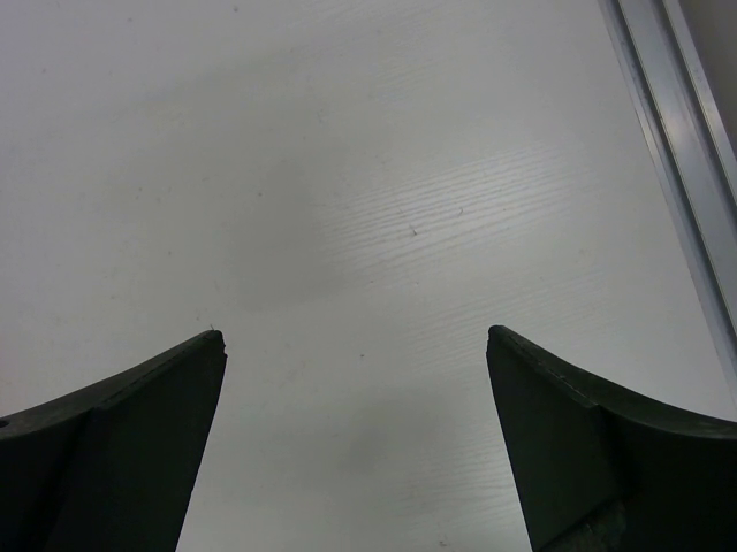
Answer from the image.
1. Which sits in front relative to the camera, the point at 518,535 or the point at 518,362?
The point at 518,362
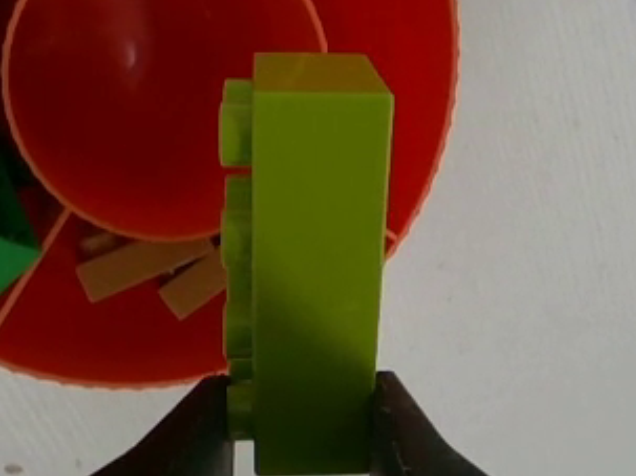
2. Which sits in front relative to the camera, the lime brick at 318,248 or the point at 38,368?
The lime brick at 318,248
